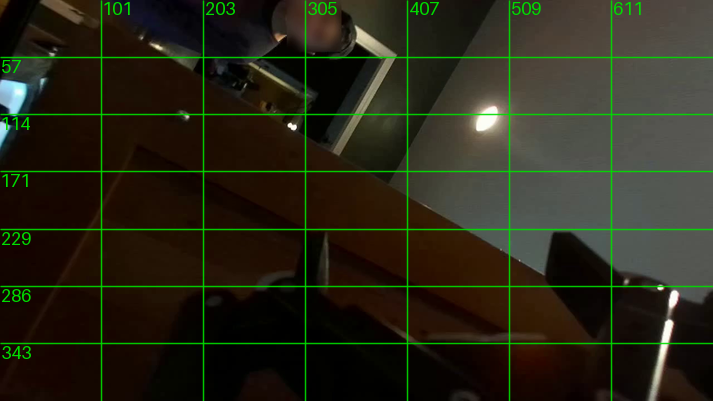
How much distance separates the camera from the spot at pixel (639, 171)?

5.8 ft

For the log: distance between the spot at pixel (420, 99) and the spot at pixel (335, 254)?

11.0 ft

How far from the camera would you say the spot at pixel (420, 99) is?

11.0 ft

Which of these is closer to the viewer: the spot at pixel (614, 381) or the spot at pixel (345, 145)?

the spot at pixel (614, 381)

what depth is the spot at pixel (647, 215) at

5.5 ft

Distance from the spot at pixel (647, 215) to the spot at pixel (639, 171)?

0.7 ft

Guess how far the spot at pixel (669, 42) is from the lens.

6.1 ft

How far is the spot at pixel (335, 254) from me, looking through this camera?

0.6 ft

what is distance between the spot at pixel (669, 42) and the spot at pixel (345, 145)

7.2 ft

